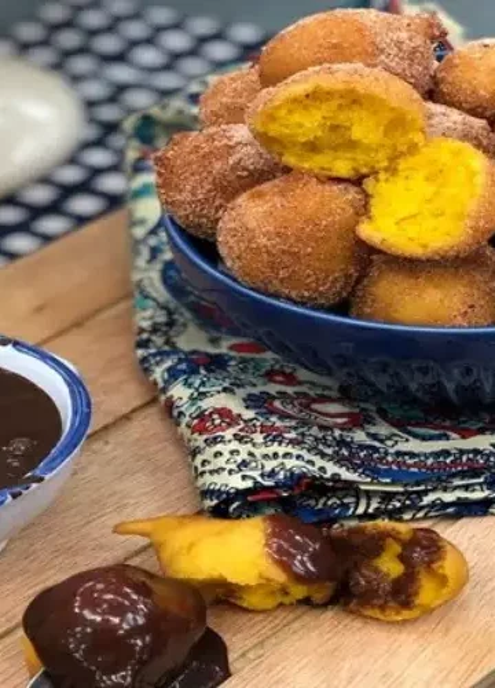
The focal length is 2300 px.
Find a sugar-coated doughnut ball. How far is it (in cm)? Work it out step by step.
Location: (356, 44)
Edge pixels: (264, 48), (443, 36)
Size in the image = √((443 − 264)² + (48 − 36)²) = 179 px
True size ≈ 5.1 cm
Depth = focal length × true size ÷ size in the image = 2300 × 5.1 ÷ 179 = 65.5 cm
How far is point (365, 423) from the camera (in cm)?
66.0
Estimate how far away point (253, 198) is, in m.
0.633
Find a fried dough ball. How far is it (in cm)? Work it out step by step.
Location: (244, 557)
Edge pixels: (117, 530), (340, 574)
Size in the image = √((340 − 117)² + (574 − 530)²) = 227 px
True size ≈ 5.8 cm
Depth = focal length × true size ÷ size in the image = 2300 × 5.8 ÷ 227 = 58.8 cm
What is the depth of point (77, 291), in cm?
75.1
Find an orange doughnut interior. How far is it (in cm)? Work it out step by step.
Location: (337, 130)
Edge pixels: (252, 124), (424, 136)
Size in the image = √((424 − 252)² + (136 − 124)²) = 172 px
True size ≈ 4.7 cm
Depth = focal length × true size ÷ size in the image = 2300 × 4.7 ÷ 172 = 62.8 cm
